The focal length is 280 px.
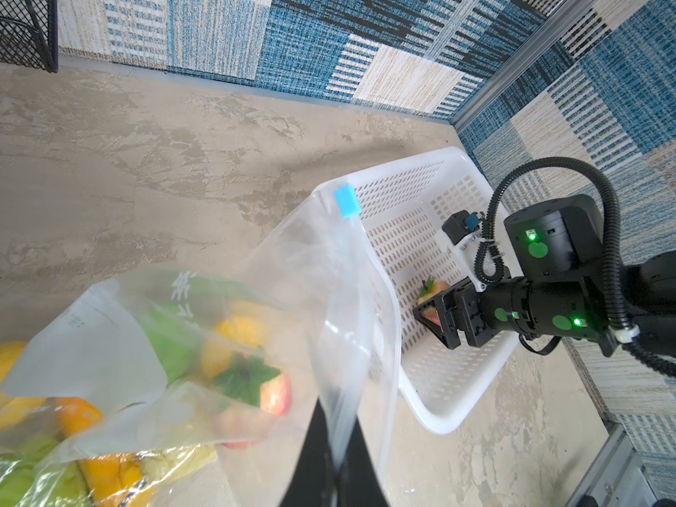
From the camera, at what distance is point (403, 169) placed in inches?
15.58

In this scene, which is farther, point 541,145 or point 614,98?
point 541,145

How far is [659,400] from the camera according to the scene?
1.783ft

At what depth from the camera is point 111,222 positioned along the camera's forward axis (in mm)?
297

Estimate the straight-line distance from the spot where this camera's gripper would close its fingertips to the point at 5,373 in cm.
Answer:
26.6

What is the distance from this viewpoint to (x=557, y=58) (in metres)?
0.588

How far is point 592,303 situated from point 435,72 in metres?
0.549

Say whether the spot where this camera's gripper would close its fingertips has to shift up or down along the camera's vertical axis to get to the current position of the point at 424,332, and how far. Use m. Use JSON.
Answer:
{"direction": "down", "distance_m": 0.062}

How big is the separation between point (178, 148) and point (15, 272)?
198 millimetres

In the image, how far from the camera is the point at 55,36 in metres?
0.260

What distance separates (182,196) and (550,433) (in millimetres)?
660

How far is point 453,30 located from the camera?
1.741ft

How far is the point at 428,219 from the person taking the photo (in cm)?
54.0

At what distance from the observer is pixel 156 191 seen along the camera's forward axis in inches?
13.01

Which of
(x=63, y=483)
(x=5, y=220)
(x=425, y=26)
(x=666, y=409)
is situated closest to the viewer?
(x=63, y=483)

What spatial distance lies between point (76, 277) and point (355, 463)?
12.68 inches

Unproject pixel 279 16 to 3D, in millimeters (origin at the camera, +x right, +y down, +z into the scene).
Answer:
(-87, -330, 411)

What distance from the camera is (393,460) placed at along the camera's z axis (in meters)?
0.343

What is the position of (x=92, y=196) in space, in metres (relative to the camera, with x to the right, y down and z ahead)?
(-0.261, -0.057, 0.298)

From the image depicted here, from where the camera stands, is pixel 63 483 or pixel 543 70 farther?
pixel 543 70

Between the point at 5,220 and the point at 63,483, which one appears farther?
the point at 5,220

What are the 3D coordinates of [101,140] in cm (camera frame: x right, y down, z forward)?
(-27.4, -12.2, 32.3)

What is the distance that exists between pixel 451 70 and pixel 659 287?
57.4 centimetres

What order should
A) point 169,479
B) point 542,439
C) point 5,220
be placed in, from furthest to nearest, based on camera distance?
1. point 542,439
2. point 5,220
3. point 169,479

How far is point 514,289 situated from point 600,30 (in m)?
0.571

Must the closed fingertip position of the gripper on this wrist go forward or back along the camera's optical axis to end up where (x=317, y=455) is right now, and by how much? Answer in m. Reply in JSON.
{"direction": "back", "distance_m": 0.024}

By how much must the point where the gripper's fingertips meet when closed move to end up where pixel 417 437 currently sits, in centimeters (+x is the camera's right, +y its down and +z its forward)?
(10.2, 17.1, 27.3)
